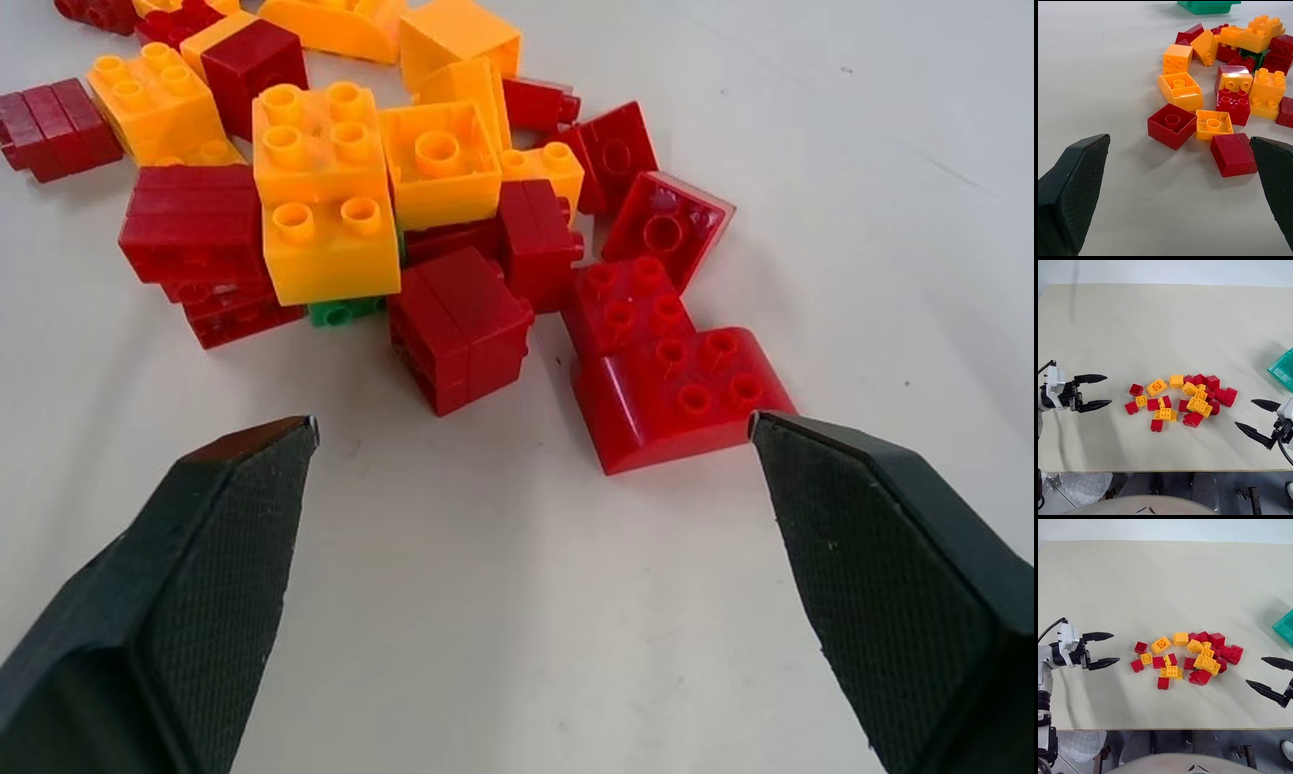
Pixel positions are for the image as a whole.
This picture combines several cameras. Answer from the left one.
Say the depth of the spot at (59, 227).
It's 195 millimeters away.
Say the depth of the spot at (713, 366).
It's 160 millimeters away.
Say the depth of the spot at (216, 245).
It's 144 millimeters away.
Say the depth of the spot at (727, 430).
It's 159 millimeters away.
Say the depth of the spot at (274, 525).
It's 84 millimeters away.
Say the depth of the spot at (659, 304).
It's 169 millimeters away.
